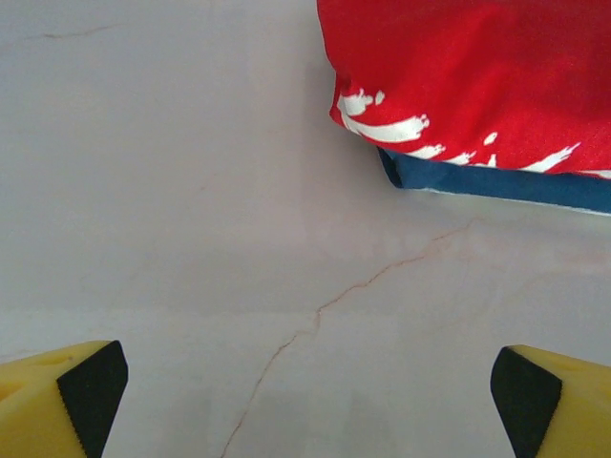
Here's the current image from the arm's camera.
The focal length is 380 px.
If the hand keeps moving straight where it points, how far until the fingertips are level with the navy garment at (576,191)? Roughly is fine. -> 5 in
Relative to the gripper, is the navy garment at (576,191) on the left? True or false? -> false
